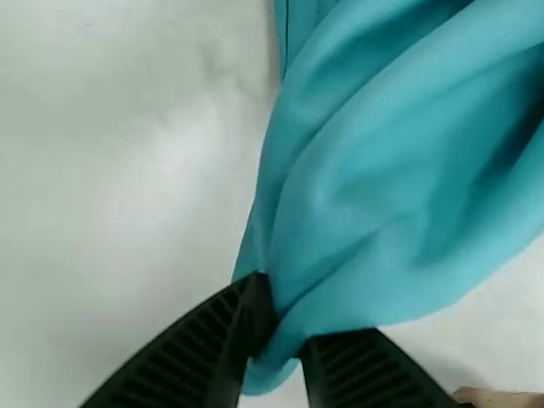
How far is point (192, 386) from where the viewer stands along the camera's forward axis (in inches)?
3.69

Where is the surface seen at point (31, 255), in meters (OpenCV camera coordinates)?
(-0.119, 0.025, 0.261)

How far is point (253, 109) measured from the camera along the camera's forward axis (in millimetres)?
225

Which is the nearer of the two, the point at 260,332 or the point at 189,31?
the point at 260,332

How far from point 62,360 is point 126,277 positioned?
6.4cm

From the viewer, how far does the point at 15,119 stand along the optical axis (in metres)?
0.242

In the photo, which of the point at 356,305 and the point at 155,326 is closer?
the point at 356,305

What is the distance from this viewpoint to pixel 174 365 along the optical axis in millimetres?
99

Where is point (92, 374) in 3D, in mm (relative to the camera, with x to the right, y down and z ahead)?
(-95, 91, 278)

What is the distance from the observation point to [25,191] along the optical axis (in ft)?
0.825

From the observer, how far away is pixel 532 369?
0.243m

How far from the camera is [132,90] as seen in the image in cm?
23.0

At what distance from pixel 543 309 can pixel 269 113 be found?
0.514 feet

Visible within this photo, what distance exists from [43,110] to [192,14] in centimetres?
8.1

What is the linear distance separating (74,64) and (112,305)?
11.7 cm

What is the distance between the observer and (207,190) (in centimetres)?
23.9

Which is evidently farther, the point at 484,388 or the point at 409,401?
the point at 484,388
